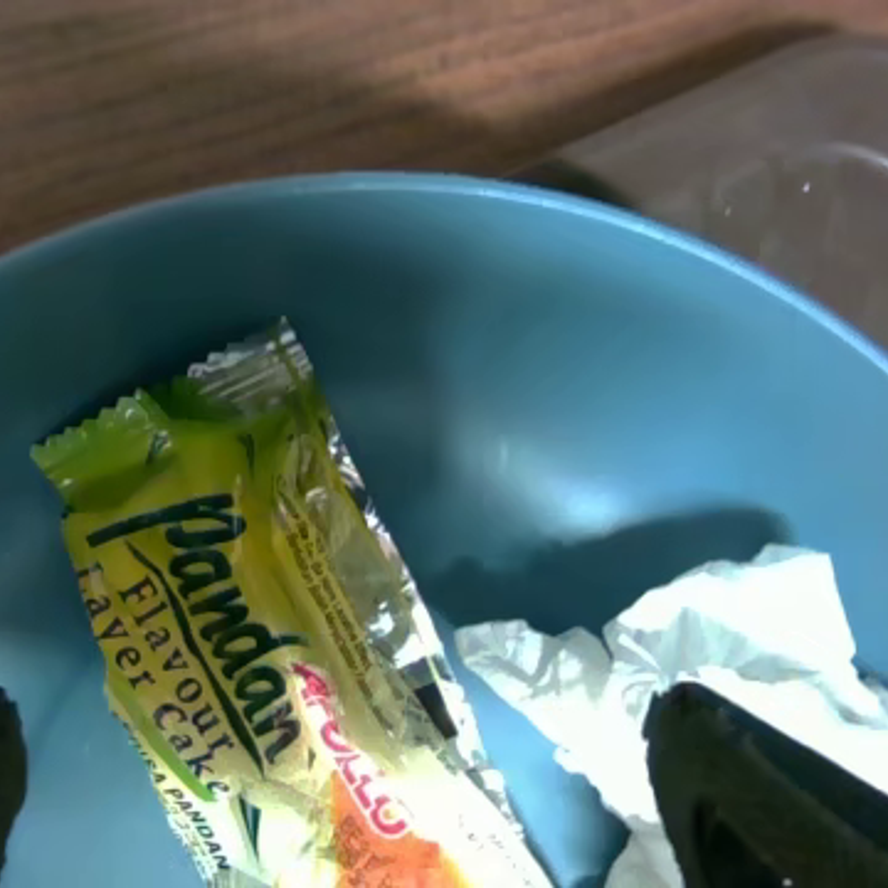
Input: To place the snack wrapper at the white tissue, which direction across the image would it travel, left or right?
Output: right
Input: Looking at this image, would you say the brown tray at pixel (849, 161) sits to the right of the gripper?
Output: Yes.
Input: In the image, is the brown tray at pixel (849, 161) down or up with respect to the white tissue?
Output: up
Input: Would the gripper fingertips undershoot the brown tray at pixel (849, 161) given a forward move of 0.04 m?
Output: Yes.
